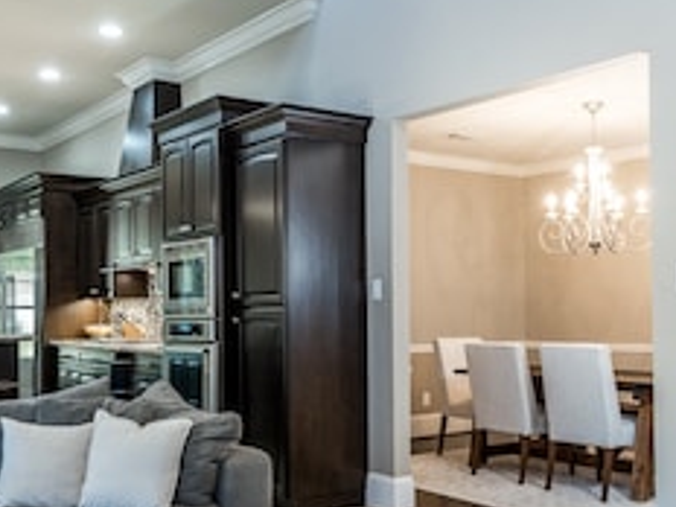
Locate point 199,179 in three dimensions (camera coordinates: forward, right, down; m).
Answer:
(5.86, -0.92, -0.49)

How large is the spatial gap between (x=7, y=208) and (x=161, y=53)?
121 inches

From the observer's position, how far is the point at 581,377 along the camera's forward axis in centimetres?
539

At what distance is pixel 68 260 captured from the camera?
8.46 meters

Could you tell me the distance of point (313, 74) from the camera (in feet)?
19.9

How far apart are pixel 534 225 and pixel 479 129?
6.93 feet

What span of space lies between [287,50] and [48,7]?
1.65 metres

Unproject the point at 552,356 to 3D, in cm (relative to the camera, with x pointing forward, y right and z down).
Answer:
(547, 136, 66)

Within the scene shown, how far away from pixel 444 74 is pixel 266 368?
2.03 meters

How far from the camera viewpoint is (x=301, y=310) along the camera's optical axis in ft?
16.9

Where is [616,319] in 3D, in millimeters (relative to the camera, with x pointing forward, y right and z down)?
(8168, 2637, 630)

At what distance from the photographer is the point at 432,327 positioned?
328 inches

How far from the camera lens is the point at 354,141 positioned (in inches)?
216

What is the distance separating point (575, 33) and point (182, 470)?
276 cm

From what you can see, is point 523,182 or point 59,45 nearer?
point 59,45

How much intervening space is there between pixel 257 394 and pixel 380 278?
1.04 metres

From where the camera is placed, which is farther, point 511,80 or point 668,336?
point 511,80

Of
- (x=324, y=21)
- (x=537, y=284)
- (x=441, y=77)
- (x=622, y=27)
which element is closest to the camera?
(x=622, y=27)

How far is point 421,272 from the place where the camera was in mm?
8284

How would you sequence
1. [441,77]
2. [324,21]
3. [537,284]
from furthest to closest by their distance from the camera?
[537,284]
[324,21]
[441,77]

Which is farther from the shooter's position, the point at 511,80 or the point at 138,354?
the point at 138,354

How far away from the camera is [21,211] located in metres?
8.85

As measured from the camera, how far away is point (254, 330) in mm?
5384
